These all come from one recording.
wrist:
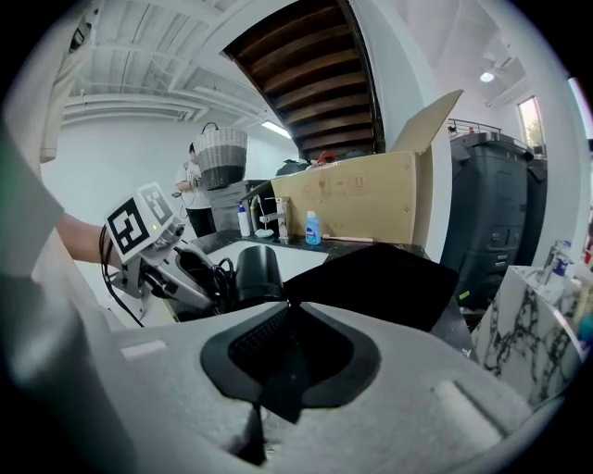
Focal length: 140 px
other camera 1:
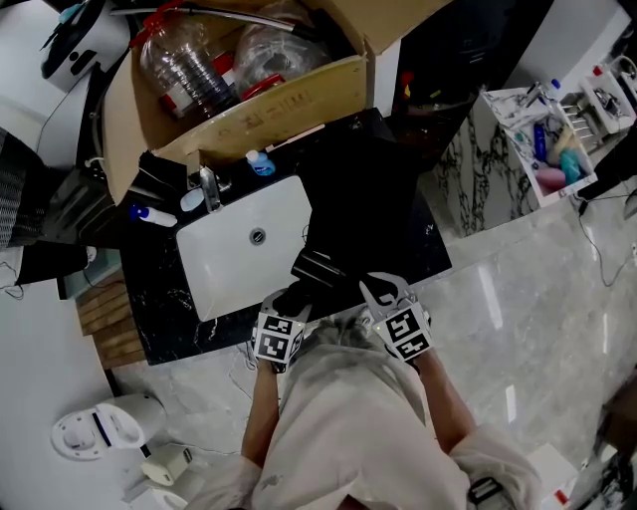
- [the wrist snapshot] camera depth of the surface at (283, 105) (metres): 1.43
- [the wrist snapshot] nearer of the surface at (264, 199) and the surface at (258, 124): surface at (264, 199)
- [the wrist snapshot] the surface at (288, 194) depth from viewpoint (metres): 0.55
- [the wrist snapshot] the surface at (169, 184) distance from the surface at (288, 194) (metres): 2.17
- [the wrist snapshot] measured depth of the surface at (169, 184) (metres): 1.59
